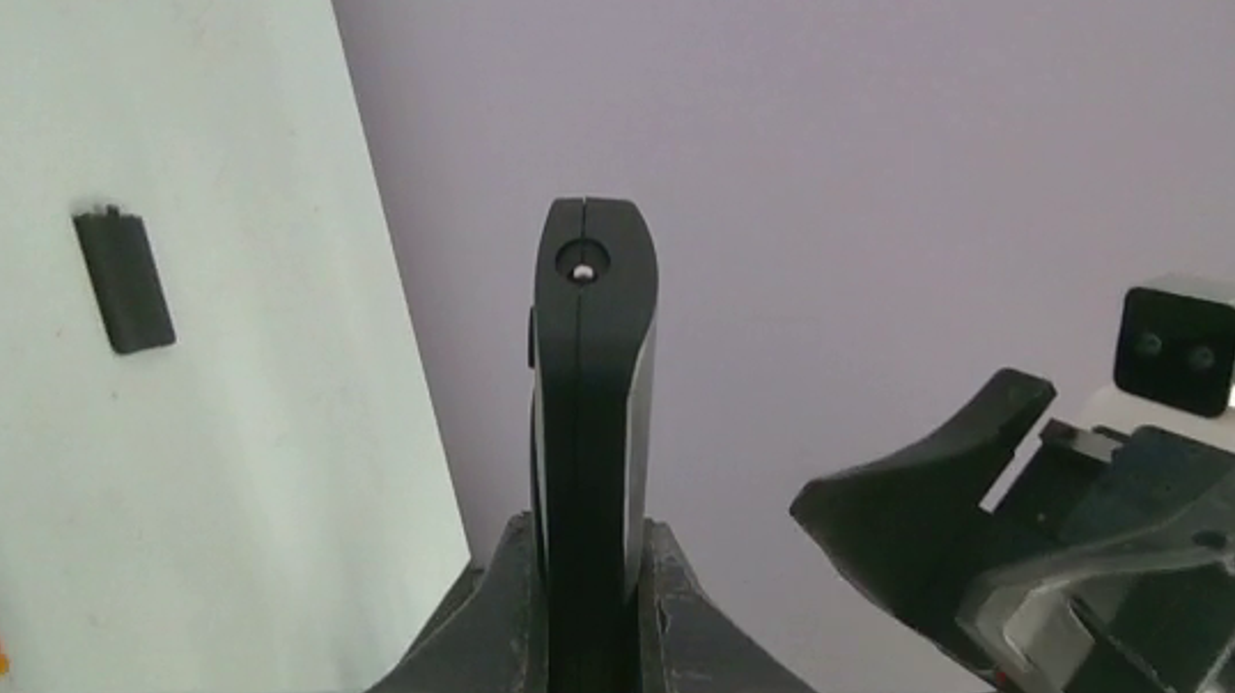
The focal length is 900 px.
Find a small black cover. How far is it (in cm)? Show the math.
Location: (122, 281)
Edge pixels: (102, 204), (145, 350)
Apparent size = sqrt((145 - 102)^2 + (350 - 204)^2) = 152 px
True size ≈ 6.0 cm
Depth = focal length * true size / apparent size = 900 * 6.0 / 152 = 35.5 cm
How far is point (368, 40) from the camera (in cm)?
74.5
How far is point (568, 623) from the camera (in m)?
0.103
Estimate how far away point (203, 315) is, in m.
0.425
